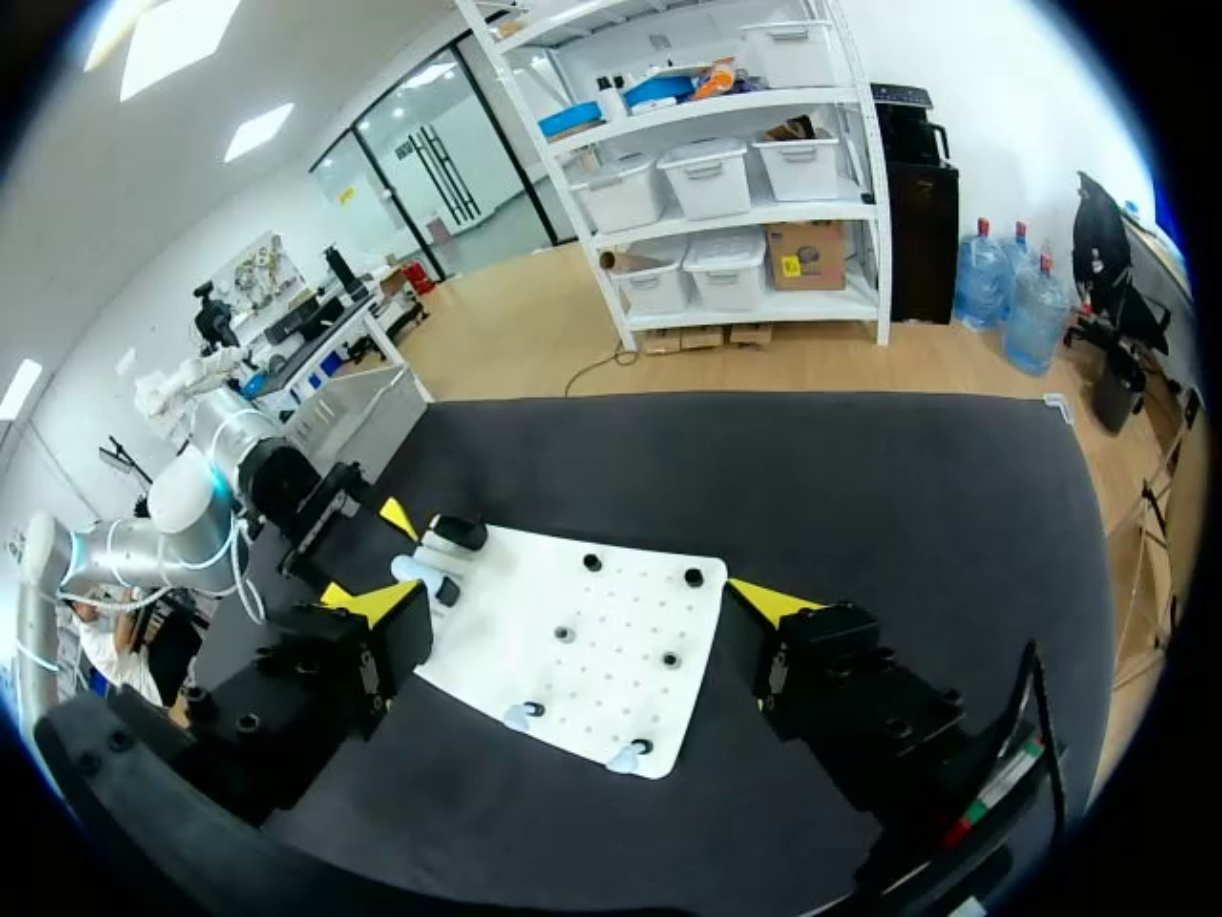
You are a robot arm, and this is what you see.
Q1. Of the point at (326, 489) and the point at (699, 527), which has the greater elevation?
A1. the point at (326, 489)

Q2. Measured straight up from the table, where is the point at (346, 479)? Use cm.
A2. 11.4 cm

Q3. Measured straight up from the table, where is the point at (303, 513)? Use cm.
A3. 12.4 cm

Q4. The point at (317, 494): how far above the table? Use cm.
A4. 12.3 cm

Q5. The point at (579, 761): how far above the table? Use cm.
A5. 0.0 cm

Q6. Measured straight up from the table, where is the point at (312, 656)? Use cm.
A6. 22.7 cm

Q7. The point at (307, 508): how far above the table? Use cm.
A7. 12.3 cm

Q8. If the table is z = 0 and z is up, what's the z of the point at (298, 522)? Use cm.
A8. 12.3 cm

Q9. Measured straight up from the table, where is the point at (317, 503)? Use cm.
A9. 11.9 cm

